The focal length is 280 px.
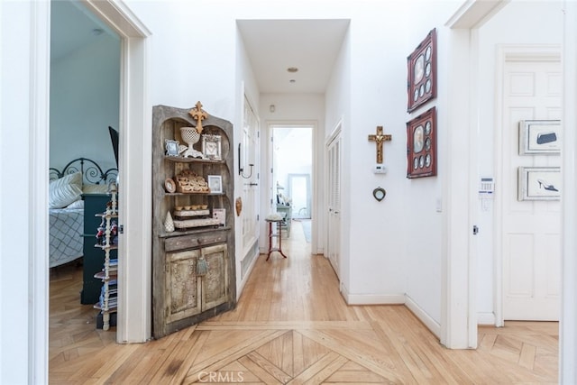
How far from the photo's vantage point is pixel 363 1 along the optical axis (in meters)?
2.91

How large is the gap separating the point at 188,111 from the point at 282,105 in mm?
2972

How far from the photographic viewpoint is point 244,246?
3.63 meters

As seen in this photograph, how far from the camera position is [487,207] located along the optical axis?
2.38 metres

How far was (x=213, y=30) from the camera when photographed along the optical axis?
2.85 metres

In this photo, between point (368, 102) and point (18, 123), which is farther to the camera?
point (368, 102)

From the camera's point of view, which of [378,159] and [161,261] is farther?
[378,159]

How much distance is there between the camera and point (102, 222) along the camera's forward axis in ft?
8.66

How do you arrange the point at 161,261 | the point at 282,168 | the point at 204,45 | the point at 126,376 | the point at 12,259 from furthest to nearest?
the point at 282,168 > the point at 204,45 > the point at 161,261 > the point at 126,376 > the point at 12,259

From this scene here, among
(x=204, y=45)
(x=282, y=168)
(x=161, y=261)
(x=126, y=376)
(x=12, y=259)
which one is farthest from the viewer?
(x=282, y=168)

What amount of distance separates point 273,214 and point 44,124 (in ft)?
12.7

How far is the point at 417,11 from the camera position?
2654 mm

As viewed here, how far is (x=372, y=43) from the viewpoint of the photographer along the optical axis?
9.48 ft

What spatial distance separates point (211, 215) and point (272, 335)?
1.24 metres

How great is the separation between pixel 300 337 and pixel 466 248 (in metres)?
1.45

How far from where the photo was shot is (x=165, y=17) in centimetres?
247

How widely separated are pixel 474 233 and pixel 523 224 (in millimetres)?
844

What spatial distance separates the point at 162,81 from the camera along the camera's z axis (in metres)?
2.44

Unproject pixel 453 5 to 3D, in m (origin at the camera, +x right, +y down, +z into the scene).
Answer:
(1.22, -1.38, 2.03)

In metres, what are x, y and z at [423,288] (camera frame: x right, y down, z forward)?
(1.22, 0.87, 2.48)

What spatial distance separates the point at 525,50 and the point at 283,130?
7.21 meters

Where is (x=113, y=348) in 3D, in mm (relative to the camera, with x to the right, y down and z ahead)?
(-1318, 1172, 2070)

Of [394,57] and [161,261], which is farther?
[394,57]
